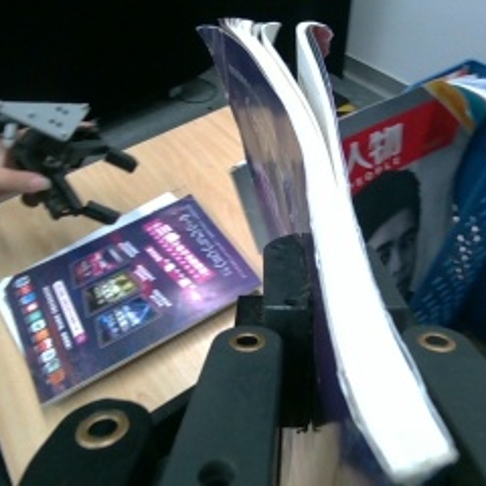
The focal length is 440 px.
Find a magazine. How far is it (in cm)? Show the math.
Pixel: (132, 286)
Opposite edges: (19, 345), (226, 237)
Apparent size = sqrt((226 - 19)^2 + (345 - 237)^2) = 233 px
Real size ≈ 25.8 cm
Distance = focal length * real size / apparent size = 440 * 25.8 / 233 = 48.7 cm
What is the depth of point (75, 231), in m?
0.617
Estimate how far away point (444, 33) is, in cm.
160.3
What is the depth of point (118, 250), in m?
0.552
